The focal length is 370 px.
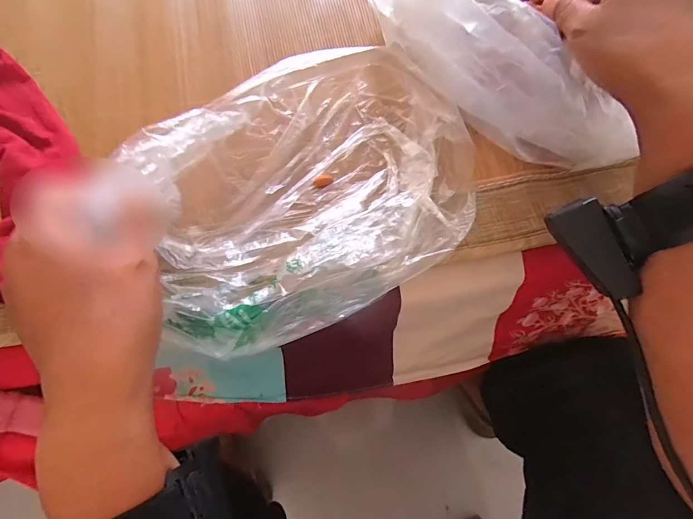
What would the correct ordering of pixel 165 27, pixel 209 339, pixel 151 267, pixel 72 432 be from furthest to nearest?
1. pixel 165 27
2. pixel 209 339
3. pixel 151 267
4. pixel 72 432

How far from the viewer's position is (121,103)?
318 millimetres

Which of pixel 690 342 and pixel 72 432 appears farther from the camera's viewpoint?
pixel 690 342

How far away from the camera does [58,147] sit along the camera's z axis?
0.297 meters

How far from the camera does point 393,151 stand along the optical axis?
313mm

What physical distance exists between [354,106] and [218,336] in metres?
0.225

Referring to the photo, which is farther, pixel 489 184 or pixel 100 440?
pixel 489 184

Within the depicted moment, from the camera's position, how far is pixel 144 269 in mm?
206

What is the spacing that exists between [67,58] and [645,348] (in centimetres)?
51.5

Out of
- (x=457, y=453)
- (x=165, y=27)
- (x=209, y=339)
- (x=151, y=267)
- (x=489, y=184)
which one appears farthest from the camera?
(x=457, y=453)

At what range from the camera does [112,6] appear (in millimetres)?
357

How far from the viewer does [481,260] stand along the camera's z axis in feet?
1.052

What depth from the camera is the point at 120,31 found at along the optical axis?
0.347 m

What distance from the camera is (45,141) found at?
0.975ft

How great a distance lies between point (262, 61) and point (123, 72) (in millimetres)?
122

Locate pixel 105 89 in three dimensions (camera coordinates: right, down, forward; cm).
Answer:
(-21.0, -14.8, 32.3)

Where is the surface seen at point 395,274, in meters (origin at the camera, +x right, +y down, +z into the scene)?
(0.038, 0.012, 0.288)

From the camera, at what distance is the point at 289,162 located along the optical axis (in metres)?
0.309

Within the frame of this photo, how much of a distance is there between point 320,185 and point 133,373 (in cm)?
18.7

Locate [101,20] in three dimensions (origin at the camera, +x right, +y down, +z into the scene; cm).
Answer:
(-23.2, -22.6, 35.0)

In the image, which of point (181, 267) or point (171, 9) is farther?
point (171, 9)

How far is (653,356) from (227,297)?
11.24 inches

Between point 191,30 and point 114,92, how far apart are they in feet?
0.310
